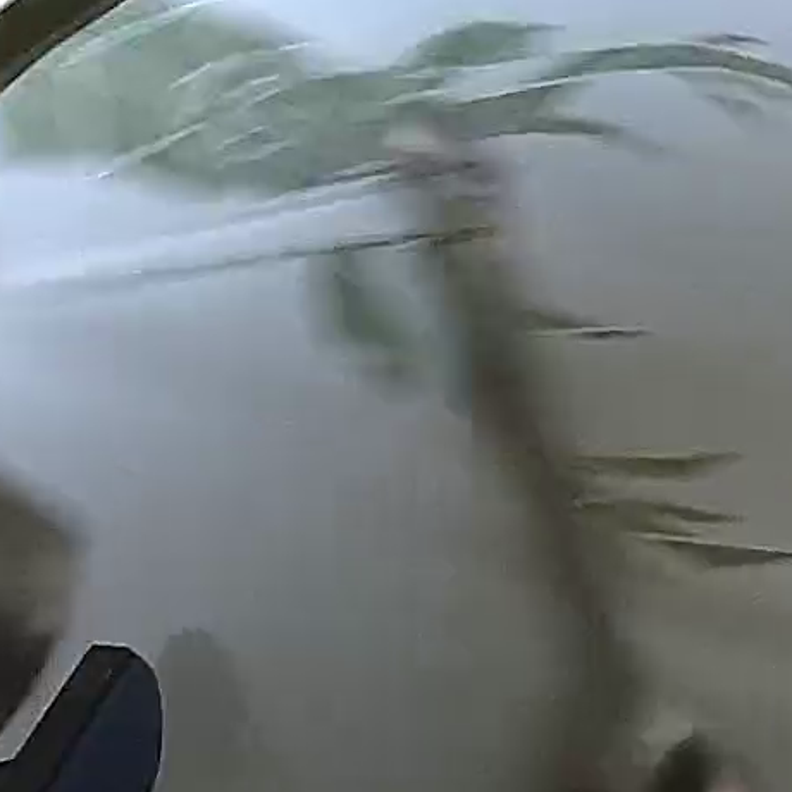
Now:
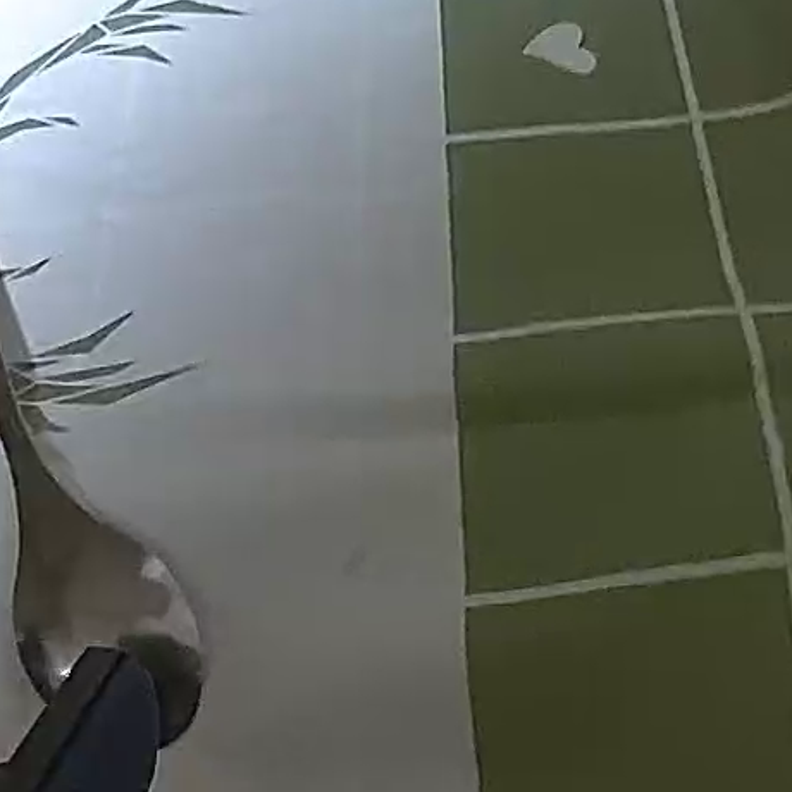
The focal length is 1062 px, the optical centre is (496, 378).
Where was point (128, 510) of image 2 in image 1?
[711, 710]
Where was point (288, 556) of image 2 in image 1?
out of view
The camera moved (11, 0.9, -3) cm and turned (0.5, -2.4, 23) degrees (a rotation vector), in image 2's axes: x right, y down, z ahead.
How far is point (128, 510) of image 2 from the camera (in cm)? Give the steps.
Same point in image 1: (711, 710)
Lens distortion: too large to triangulate
Depth ≈ 16.7 cm
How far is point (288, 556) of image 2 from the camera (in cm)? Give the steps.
Same point in image 1: out of view, so can't triangulate
Depth ≈ 16.1 cm
